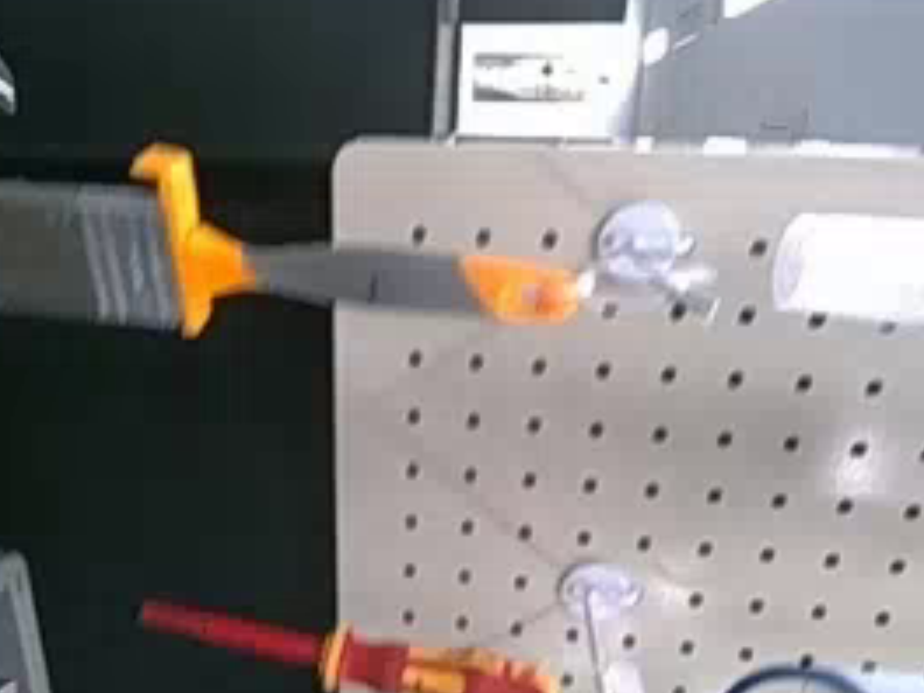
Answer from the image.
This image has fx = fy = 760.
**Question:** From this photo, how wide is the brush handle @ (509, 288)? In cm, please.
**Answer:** 1.9 cm.

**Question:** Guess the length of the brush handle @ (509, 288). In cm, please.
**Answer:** 11.7 cm.

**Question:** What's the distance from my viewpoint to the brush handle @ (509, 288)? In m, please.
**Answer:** 0.259 m.

